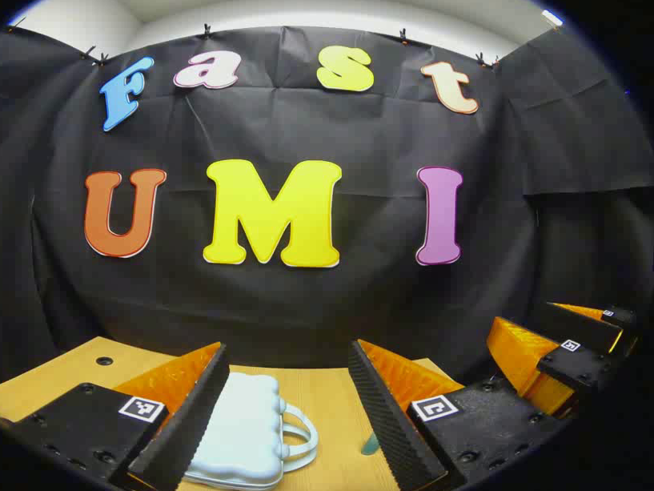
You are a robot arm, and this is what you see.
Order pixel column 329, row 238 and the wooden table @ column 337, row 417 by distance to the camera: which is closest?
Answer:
It's the wooden table @ column 337, row 417.
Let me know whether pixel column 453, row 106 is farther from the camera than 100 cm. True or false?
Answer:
False
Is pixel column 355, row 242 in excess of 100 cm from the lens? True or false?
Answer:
False
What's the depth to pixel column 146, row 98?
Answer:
That's 54.3 cm.
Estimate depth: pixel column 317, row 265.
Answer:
It's about 60.7 cm away.
